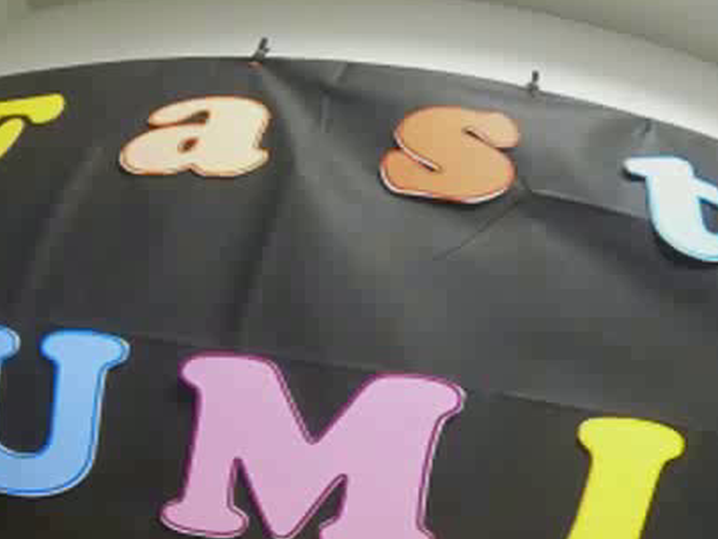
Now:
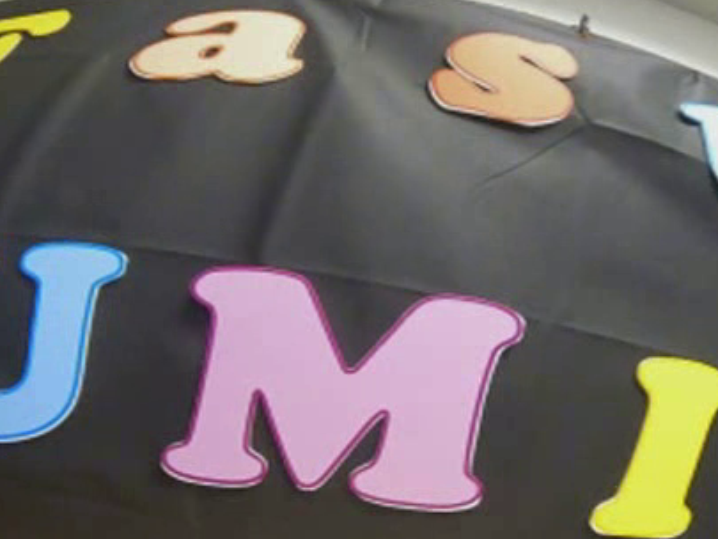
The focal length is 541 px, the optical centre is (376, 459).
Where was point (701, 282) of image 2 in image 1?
[647, 337]
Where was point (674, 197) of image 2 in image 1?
[618, 259]
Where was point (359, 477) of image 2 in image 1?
[325, 531]
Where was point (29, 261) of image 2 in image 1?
[48, 346]
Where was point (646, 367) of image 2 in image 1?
[587, 429]
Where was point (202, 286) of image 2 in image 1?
[189, 370]
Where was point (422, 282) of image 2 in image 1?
[374, 362]
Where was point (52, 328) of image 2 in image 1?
[69, 404]
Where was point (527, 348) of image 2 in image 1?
[469, 417]
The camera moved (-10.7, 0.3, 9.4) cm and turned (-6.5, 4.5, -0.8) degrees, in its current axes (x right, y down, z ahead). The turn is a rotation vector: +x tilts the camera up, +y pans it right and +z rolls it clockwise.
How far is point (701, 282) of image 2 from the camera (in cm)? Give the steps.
Same point in image 1: (647, 337)
Lens distortion: too large to triangulate
Estimated depth ≈ 59.8 cm
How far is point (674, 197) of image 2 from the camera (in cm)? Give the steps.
Same point in image 1: (618, 259)
Lens distortion: too large to triangulate
Estimated depth ≈ 56.6 cm
